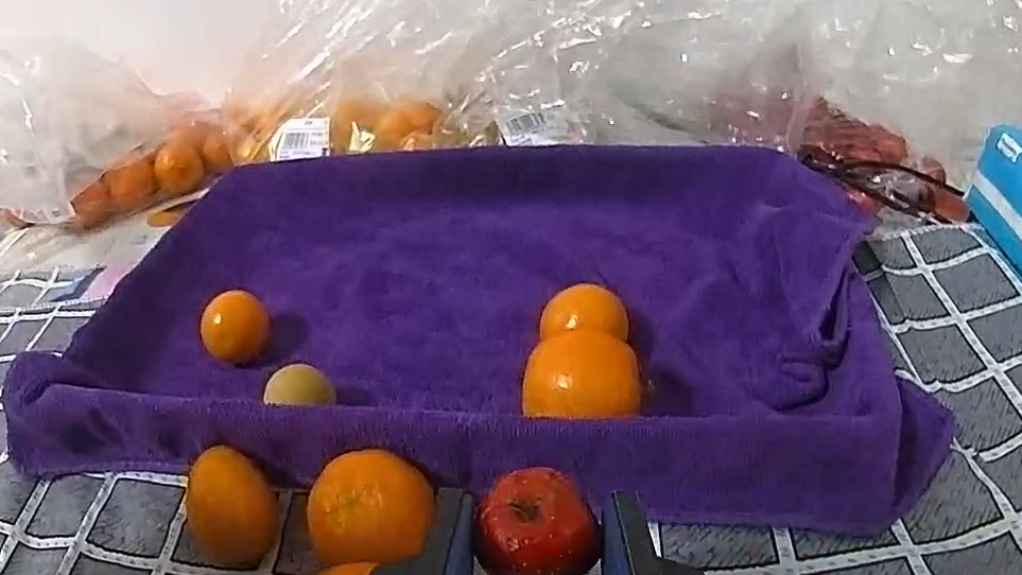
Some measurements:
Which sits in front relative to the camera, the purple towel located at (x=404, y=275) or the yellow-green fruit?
The yellow-green fruit.
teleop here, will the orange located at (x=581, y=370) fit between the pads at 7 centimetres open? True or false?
True.
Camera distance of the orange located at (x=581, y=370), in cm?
About 20.4 centimetres.
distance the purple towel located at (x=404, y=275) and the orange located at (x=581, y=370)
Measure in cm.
About 14.4 centimetres.
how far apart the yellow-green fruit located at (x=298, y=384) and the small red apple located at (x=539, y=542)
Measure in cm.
About 15.1 centimetres.
